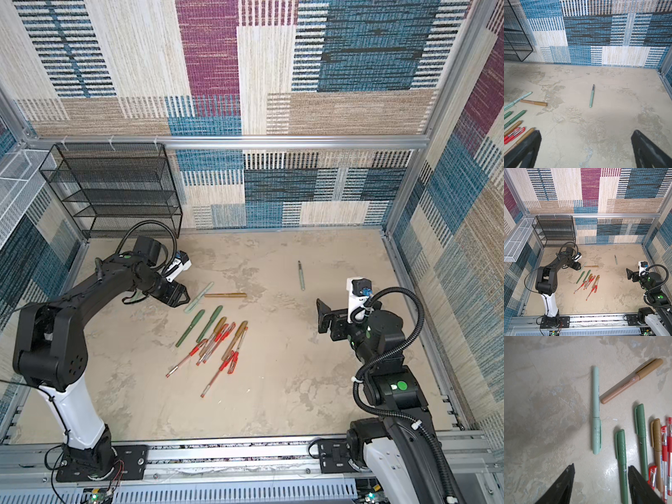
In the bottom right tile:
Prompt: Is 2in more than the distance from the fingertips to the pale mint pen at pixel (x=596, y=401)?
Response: no

